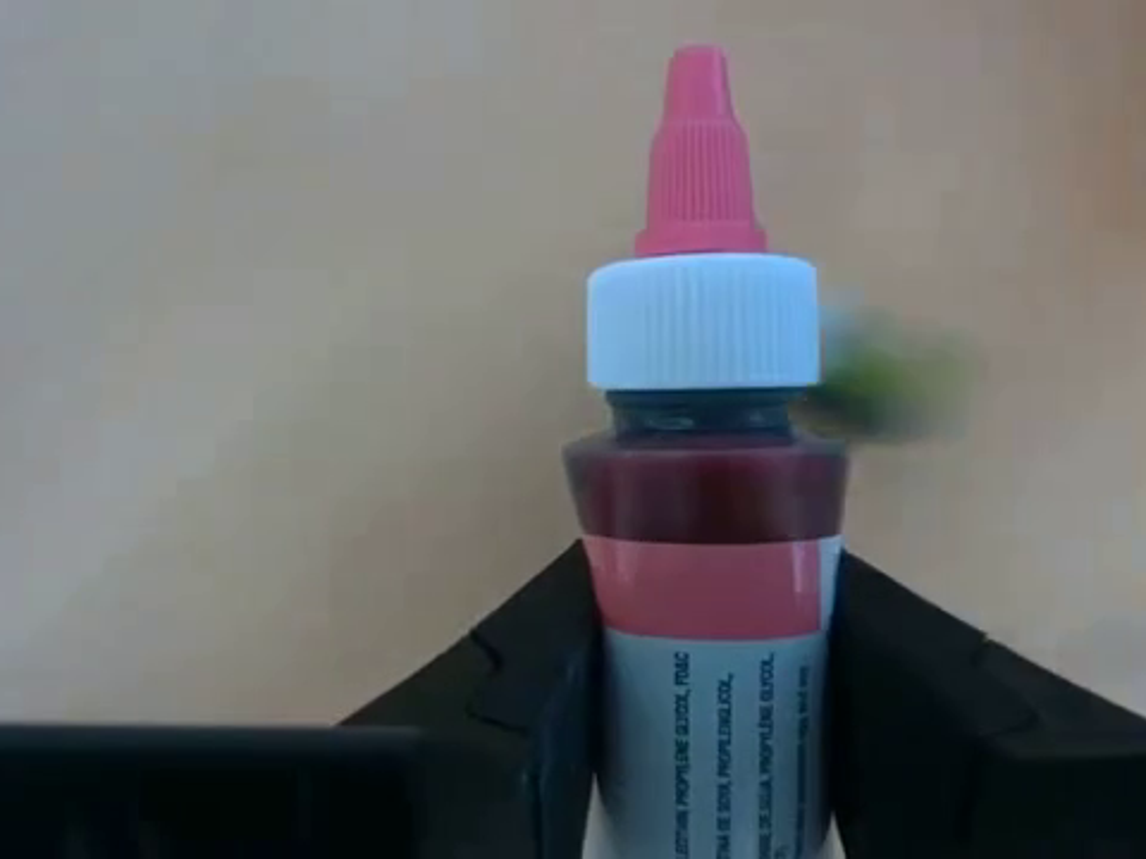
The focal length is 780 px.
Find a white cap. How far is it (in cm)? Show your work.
Location: (700, 318)
Endpoints: (588, 322), (817, 322)
Span in the image = 817 - 588 = 229 px
Actual span ≈ 2.6 cm
Distance = focal length × actual span / span in the image = 780 × 2.6 / 229 = 8.9 cm
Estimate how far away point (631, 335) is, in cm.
8.5
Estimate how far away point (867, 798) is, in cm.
7.7
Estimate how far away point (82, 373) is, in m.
0.142
